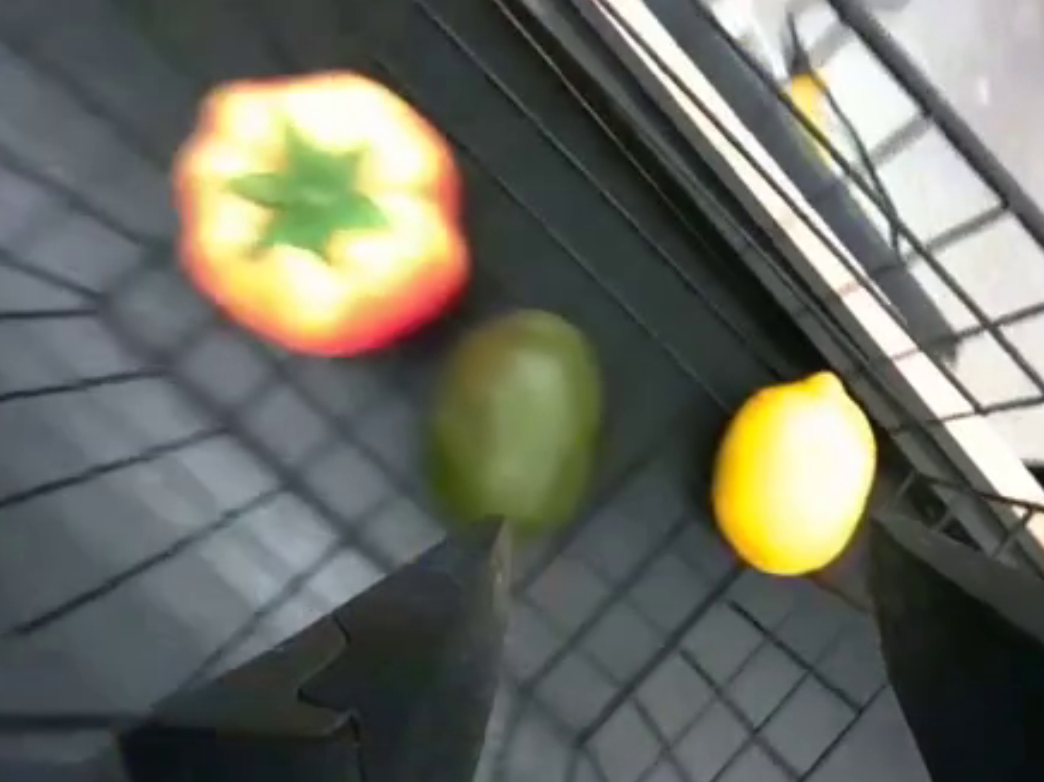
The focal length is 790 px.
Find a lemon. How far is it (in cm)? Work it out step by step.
Pixel: (795, 473)
Edges: (794, 382), (794, 574)
Size in the image = 574 - 382 = 192 px
Physical size ≈ 6.7 cm
Distance from the camera = focal length * physical size / size in the image = 790 * 6.7 / 192 = 27.6 cm
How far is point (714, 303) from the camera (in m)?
0.30
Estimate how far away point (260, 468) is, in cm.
27.4
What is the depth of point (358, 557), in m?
0.28
